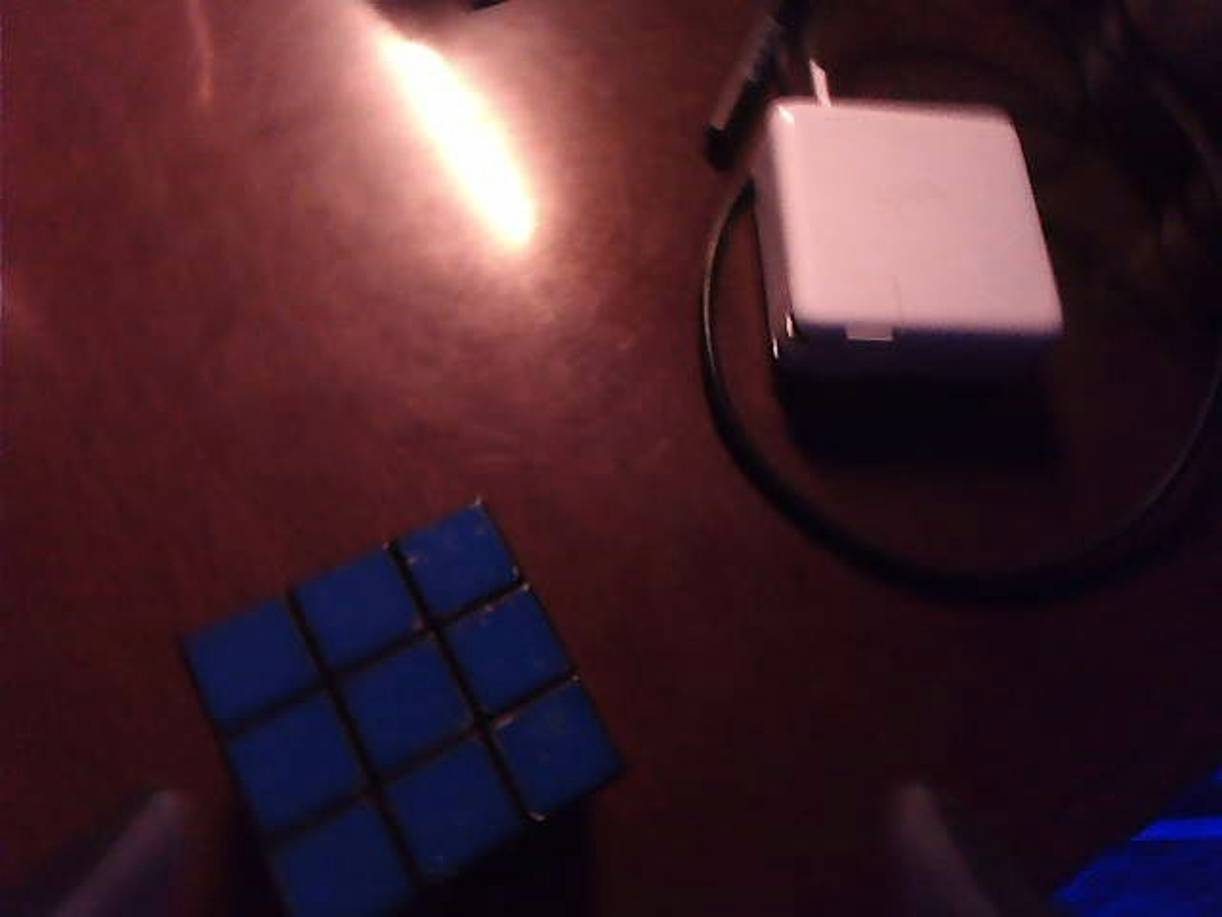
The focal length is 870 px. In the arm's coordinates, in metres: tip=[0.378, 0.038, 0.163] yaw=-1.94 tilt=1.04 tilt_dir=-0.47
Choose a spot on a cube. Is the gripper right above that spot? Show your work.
Cube: pixel (403, 709)
Where the gripper would land: (513, 831)
Gap right in the image: about -0.020 m
Gap up in the image: about 0.018 m
Image right, in the arm's axes = (cos(yaw), sin(yaw)) = (cos(-1.94), sin(-1.94)) = (-0.361, -0.933)
Image up, in the arm's axes = (-sin(yaw), cos(yaw)) = (0.933, -0.361)
Move = gap right * image right + gap up * image up = -0.020 * (-0.361, -0.933) + 0.018 * (0.933, -0.361) = (0.024, 0.012) m
New position = tip + move = (0.378, 0.038) + (0.024, 0.012) = (0.402, 0.050) m
Length of the move = sqrt(0.024^2 + 0.012^2) = 0.027 m
Lined up (within 0.02 m)? 0.027 >= 0.02, so no
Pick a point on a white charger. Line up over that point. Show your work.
White charger: pixel (907, 218)
Where the gripper would land: (513, 831)
Gap right in the image: about 0.100 m
Gap up in the image: about 0.165 m
Image right, in the arm's axes = (cos(yaw), sin(yaw)) = (cos(-1.94), sin(-1.94)) = (-0.361, -0.933)
Image up, in the arm's axes = (-sin(yaw), cos(yaw)) = (0.933, -0.361)
Move = gap right * image right + gap up * image up = 0.100 * (-0.361, -0.933) + 0.165 * (0.933, -0.361) = (0.118, -0.153) m
New position = tip + move = (0.378, 0.038) + (0.118, -0.153) = (0.496, -0.115) m
Length of the move = sqrt(0.118^2 + (-0.153)^2) = 0.193 m
Lined up already (within 0.02 m)? 0.193 >= 0.02, so no
